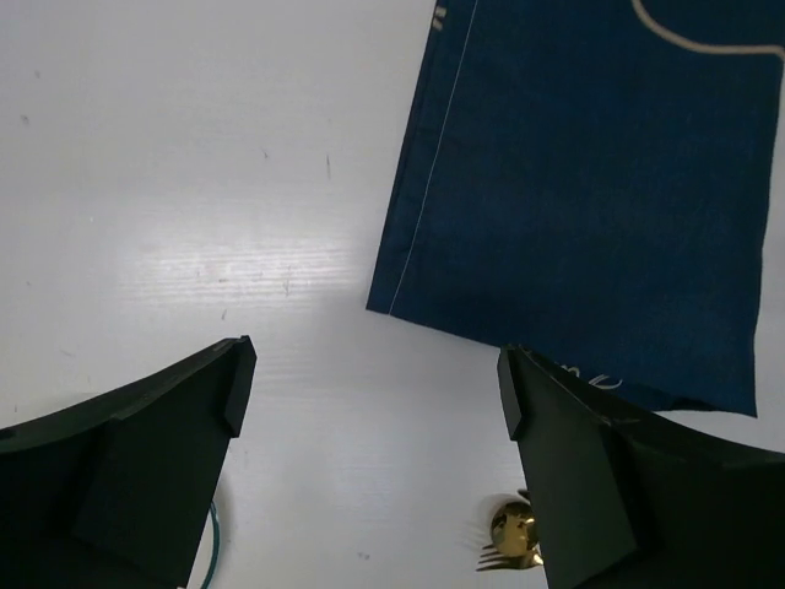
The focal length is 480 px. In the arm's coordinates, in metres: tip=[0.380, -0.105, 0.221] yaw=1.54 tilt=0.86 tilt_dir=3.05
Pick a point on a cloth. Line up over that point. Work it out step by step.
Cloth: at (579, 205)
Spot straight below the gripper: (366, 314)
Gap right in the image ≈ 0.158 m
Gap up in the image ≈ 0.082 m
Image right, in the arm's axes = (cos(yaw), sin(yaw)) = (cos(1.54), sin(1.54)) = (0.031, 1.000)
Image up, in the arm's axes = (-sin(yaw), cos(yaw)) = (-1.000, 0.031)
Move = gap right × image right + gap up × image up = 0.158 × (0.031, 1.000) + 0.082 × (-1.000, 0.031) = (-0.077, 0.161) m
Goal = tip + move = (0.380, -0.105) + (-0.077, 0.161) = (0.303, 0.056) m
Length of the move = √((-0.077)² + 0.161²) = 0.178 m
Lined up before moving (within 0.02 m)? 0.178 ≥ 0.02, so no
